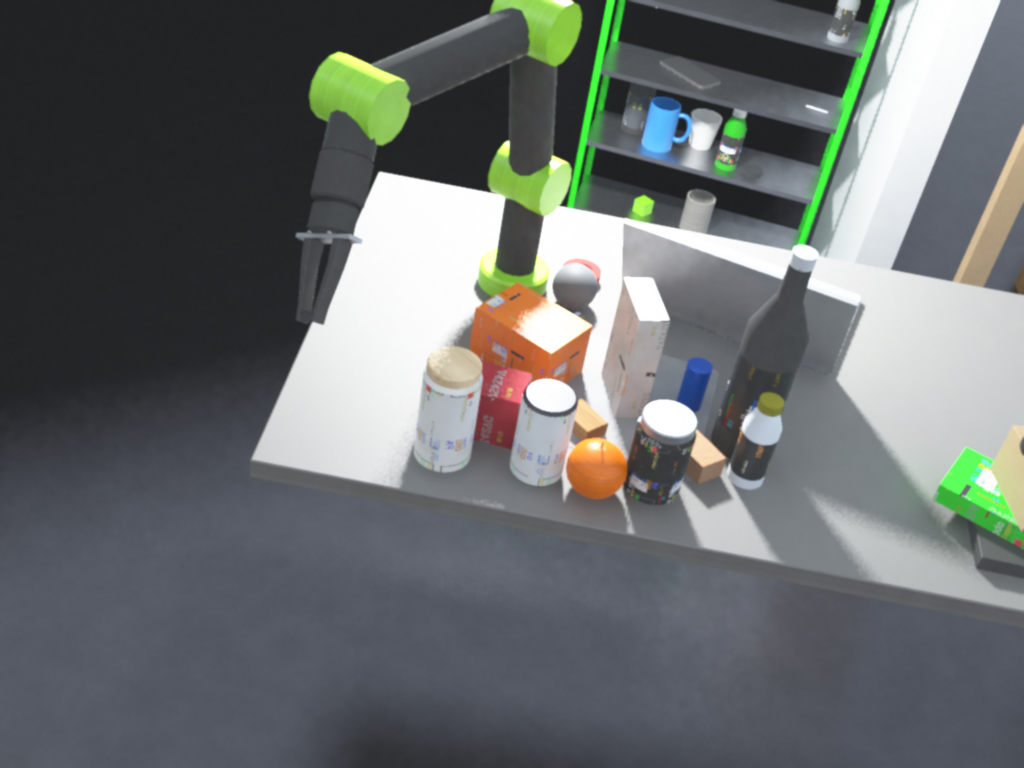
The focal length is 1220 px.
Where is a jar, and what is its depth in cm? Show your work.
Pixel: (448, 409)
Opposite edges: (438, 471), (457, 347)
Span in pixels = √((457 − 438)² + (471 − 347)²) = 125 px
Real span ≈ 15.7 cm
Depth = focal length × real span ÷ span in pixels = 1220 × 15.7 ÷ 125 = 153.2 cm
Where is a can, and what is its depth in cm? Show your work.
Pixel: (543, 432)
Opposite edges: (533, 485), (554, 380)
Span in pixels = √((554 − 533)² + (485 − 380)²) = 107 px
Real span ≈ 13.3 cm
Depth = focal length × real span ÷ span in pixels = 1220 × 13.3 ÷ 107 = 151.6 cm
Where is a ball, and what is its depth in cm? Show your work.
Pixel: (574, 286)
Opposite edges: (552, 286), (597, 286)
Span in pixels = 597 − 552 = 45 px
Real span ≈ 6.4 cm
Depth = focal length × real span ÷ span in pixels = 1220 × 6.4 ÷ 45 = 173.5 cm
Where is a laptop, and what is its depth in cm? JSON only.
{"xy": [731, 289], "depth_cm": 165.7}
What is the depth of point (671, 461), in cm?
143.7
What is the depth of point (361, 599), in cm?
225.6
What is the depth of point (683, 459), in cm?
144.4
